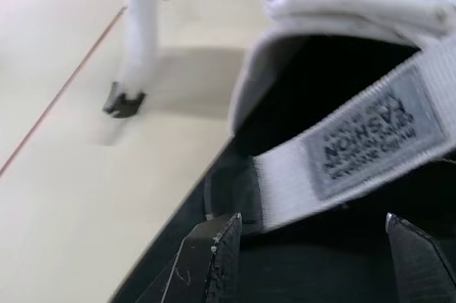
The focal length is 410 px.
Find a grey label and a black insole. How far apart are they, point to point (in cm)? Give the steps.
Grey label: pixel (394, 124), depth ~ 9.8 cm
Black insole: pixel (293, 267), depth ~ 10.0 cm
Gap in the image plane ~ 4.3 cm
Depth gap = 10.0 - 9.8 = 0.2 cm
Total distance = sqrt(gap in the image plane**2 + depth gap**2) = sqrt(4.3**2 + 0.2**2) = 4.3 cm
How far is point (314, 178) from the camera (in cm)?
11.9
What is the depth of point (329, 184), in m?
0.12
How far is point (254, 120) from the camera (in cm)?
11.5
